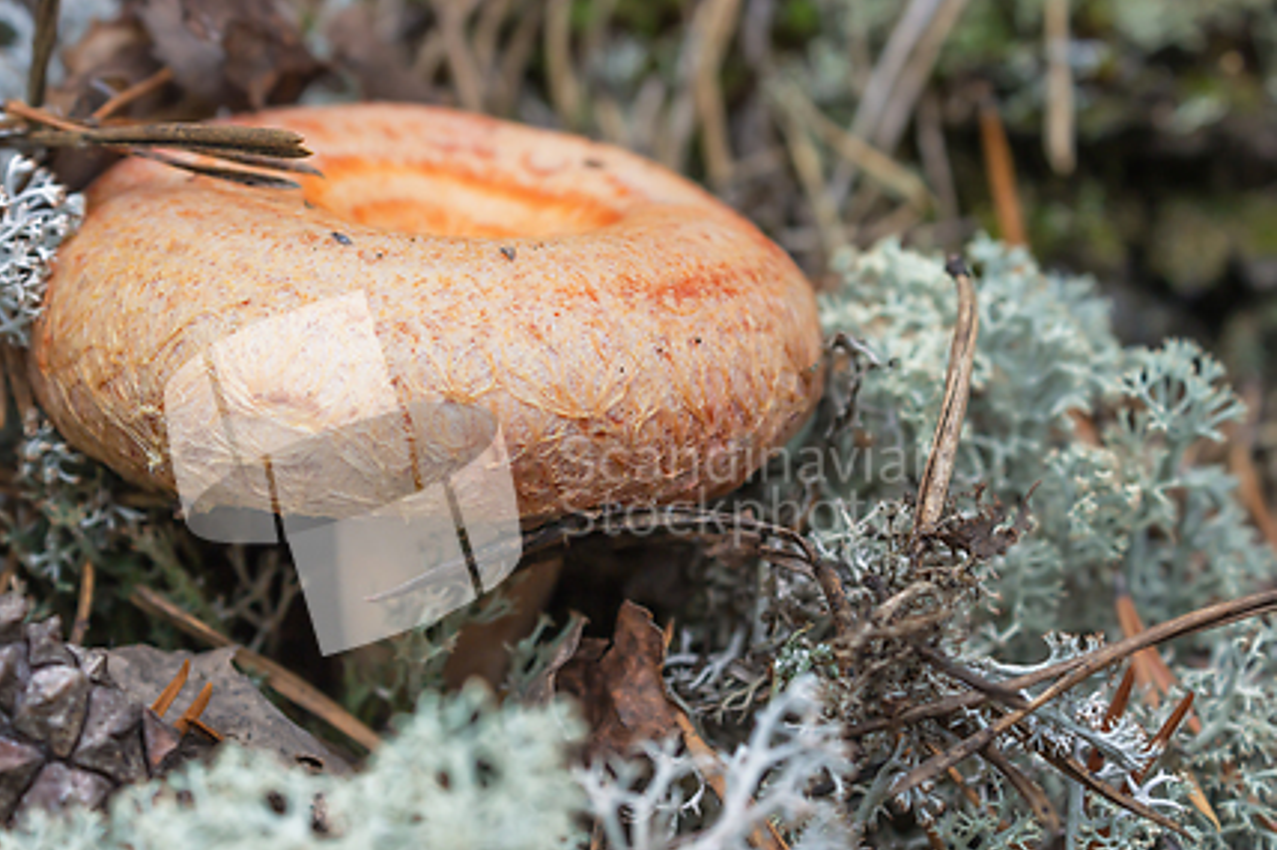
Actual length of the orange mushroom cap @ (446,308), please. Report lengths in metres. Digits only.
0.080
What's the camera depth reading for the orange mushroom cap @ (446,308)? Report lengths in metres. Digits only.
0.129
how far away is the pine cone @ (34,720) from the camera in this shot
Report lengths in metres. Digits only.
0.123
